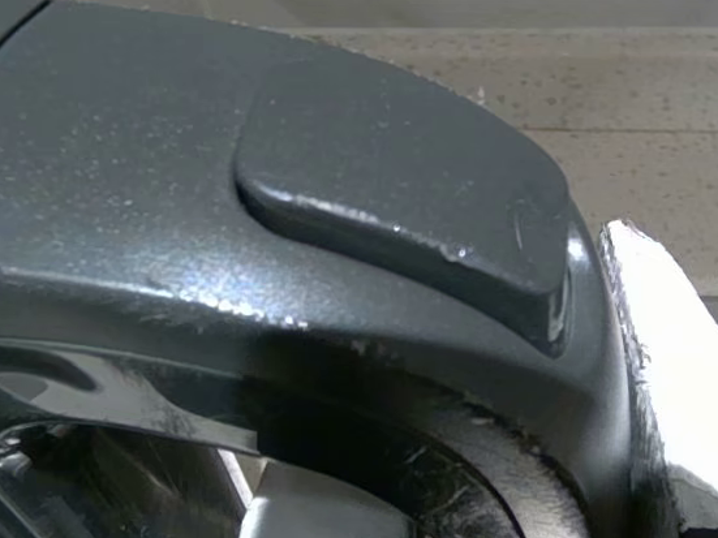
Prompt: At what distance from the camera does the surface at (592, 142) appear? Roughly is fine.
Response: 365 mm.

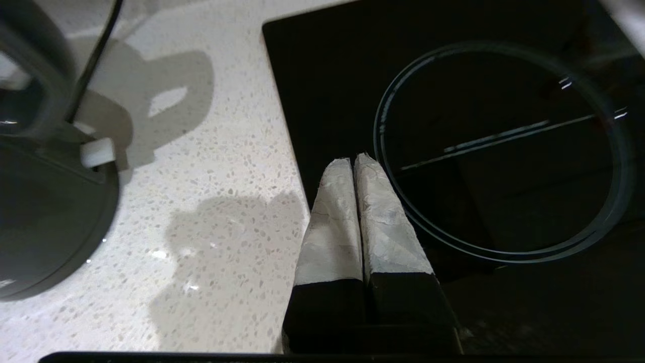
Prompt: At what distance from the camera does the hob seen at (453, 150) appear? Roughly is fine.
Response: 257 mm.

